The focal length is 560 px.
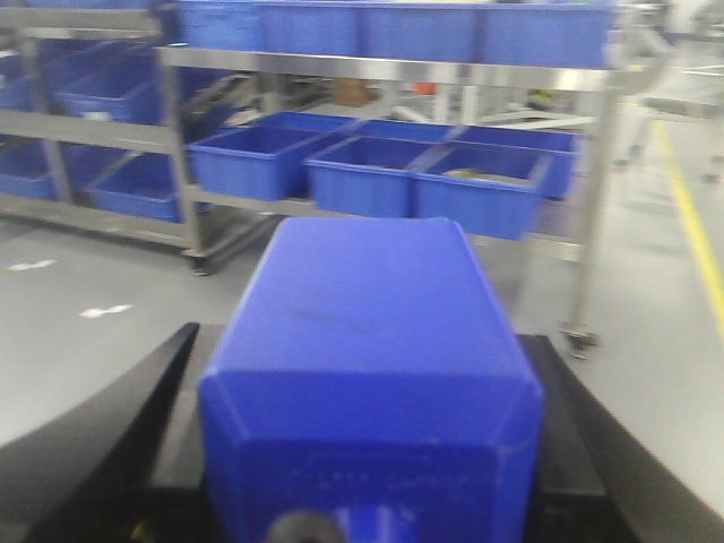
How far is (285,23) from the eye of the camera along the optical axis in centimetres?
169.2

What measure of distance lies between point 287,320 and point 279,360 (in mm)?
10

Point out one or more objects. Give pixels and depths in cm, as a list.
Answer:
- big blue box-shaped plastic block [368, 396]: 7.3 cm

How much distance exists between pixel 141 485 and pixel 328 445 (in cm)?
2.8

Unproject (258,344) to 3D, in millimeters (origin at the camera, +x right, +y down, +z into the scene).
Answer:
(-13, 14, 80)

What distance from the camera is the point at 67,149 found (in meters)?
2.536

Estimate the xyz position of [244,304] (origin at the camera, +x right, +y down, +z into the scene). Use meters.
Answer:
(-0.017, 0.010, 0.091)

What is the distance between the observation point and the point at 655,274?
227.6 cm

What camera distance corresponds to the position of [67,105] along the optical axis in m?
2.308

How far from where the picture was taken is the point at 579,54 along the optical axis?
4.533 ft

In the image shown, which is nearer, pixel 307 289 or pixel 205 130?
pixel 307 289

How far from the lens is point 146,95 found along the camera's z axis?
217.8 cm

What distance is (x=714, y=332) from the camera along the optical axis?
6.247 feet

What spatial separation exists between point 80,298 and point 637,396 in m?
1.987

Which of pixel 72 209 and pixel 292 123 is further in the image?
pixel 72 209

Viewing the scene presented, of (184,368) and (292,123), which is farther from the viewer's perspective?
(292,123)

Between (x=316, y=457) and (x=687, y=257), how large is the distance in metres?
2.773

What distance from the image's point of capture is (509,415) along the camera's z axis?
0.072 m
